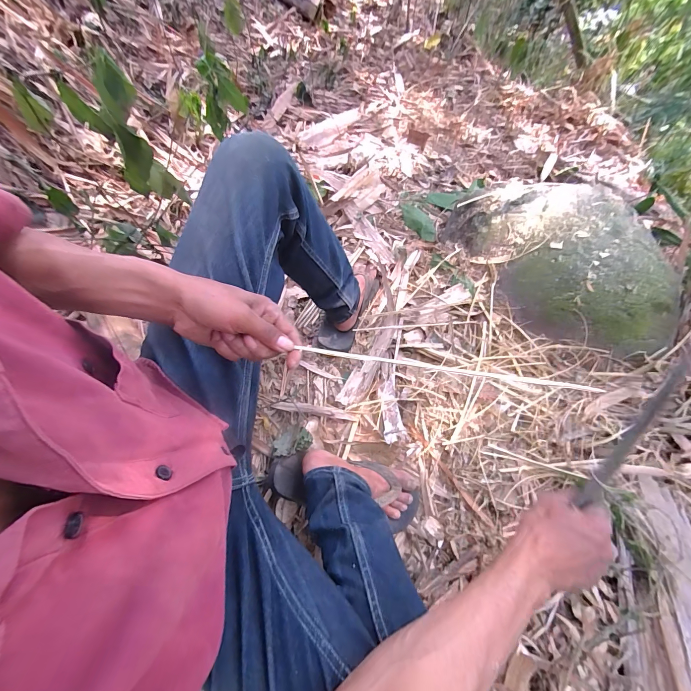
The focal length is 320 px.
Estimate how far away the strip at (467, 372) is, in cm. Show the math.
Edges: (295, 348), (603, 392)
Actual size ≈ 31.0 cm
Size in the image = sqrt((603 - 295)^2 + (392 - 348)^2) = 311 px
Depth = focal length * actual size / size in the image = 320 * 31.0 / 311 = 31.9 cm
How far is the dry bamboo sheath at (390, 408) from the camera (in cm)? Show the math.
Edges: (383, 363), (396, 442)
Actual size ≈ 15.9 cm
Size in the image = sqrt((396 - 383)^2 + (442 - 363)^2) = 80 px
Depth = focal length * actual size / size in the image = 320 * 15.9 / 80 = 63.6 cm
